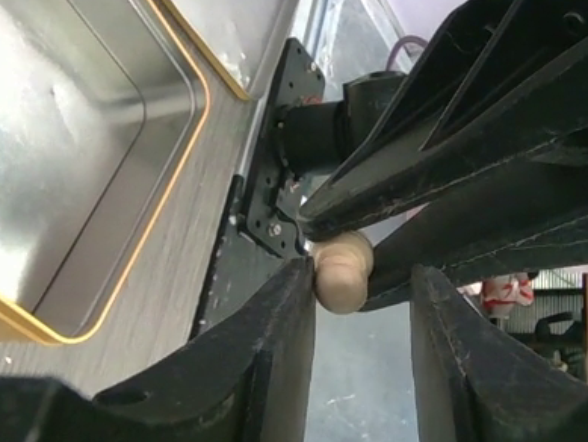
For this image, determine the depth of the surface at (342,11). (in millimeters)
709 millimeters
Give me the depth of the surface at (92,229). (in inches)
15.5 inches
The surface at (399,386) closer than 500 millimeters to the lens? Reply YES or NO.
NO
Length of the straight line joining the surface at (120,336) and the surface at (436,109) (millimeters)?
309 millimeters
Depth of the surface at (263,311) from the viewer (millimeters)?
107 millimeters
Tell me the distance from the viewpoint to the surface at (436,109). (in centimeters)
16.6 centimeters
